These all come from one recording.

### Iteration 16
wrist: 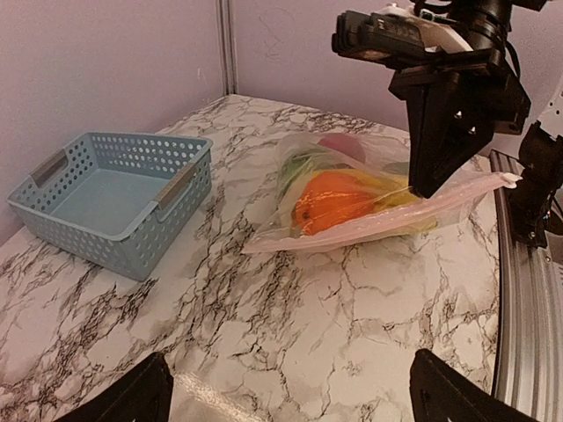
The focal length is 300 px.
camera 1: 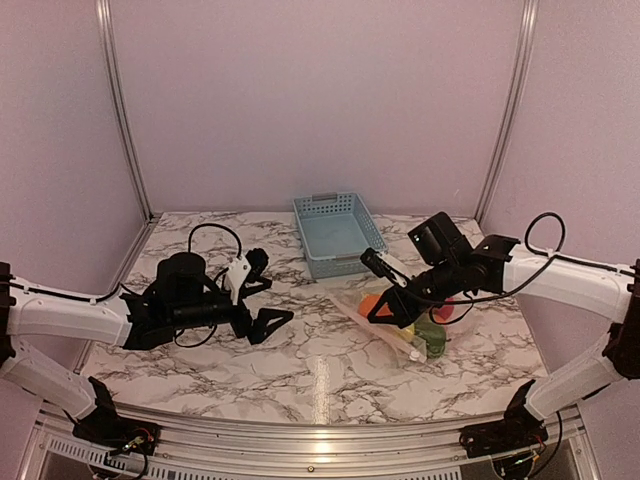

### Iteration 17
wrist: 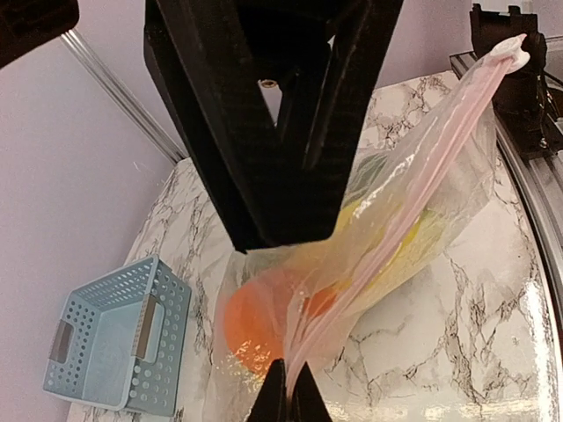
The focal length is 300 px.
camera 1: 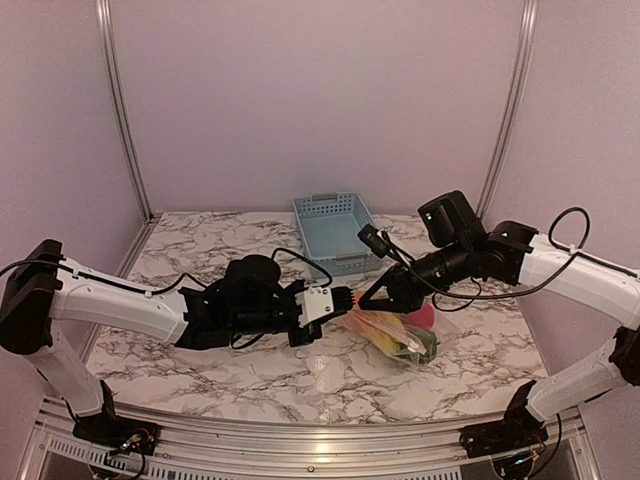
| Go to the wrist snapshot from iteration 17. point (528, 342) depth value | 17.1 cm |
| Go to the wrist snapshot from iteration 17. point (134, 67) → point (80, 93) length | 14.8 cm |
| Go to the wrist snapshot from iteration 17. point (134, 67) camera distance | 59.7 cm |
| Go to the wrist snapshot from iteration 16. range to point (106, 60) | 45.6 cm |
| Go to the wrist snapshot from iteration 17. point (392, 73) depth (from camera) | 51.1 cm |
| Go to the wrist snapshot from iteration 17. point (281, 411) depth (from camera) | 6.5 cm |
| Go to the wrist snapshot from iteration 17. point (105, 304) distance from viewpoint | 48.0 cm |
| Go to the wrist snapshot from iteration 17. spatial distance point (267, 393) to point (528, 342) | 23.2 cm |
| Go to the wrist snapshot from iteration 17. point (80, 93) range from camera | 55.4 cm |
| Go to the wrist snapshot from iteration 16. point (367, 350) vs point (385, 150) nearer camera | Point (367, 350) |
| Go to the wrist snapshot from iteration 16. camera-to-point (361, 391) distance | 22.9 cm |
